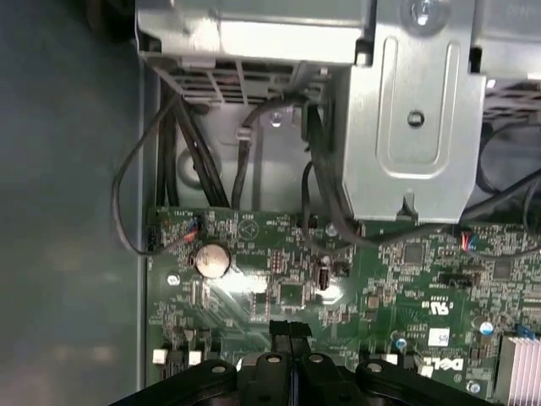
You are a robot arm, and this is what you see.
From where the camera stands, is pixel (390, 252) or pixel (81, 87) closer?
pixel (81, 87)
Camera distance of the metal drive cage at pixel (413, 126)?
0.118 m
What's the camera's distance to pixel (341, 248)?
0.208 m
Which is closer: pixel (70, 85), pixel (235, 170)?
pixel (70, 85)
